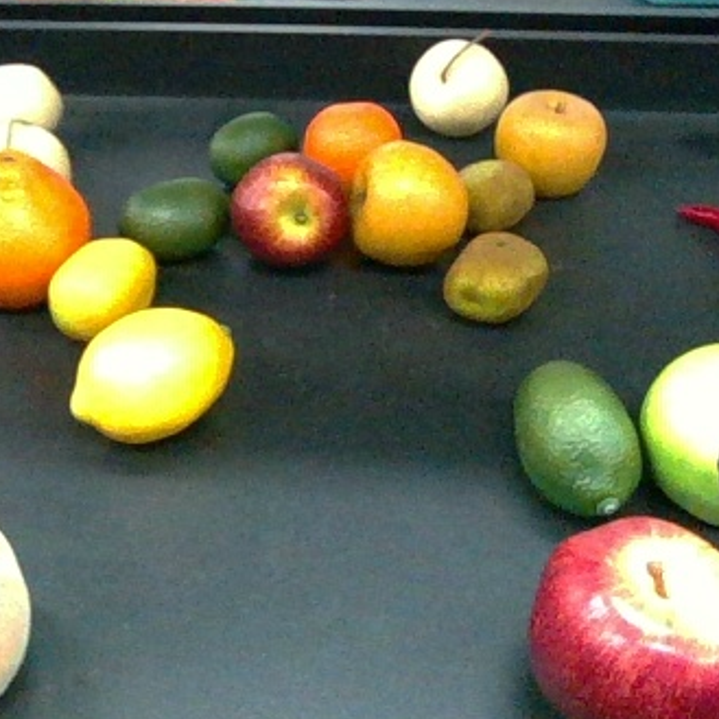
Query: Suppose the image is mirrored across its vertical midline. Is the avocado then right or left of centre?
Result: left
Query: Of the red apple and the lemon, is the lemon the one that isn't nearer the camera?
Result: yes
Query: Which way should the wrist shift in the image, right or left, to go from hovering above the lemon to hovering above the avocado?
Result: right
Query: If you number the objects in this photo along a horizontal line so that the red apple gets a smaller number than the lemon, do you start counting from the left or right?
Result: right
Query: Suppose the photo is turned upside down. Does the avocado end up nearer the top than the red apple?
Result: no
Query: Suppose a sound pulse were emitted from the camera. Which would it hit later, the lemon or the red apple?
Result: the lemon
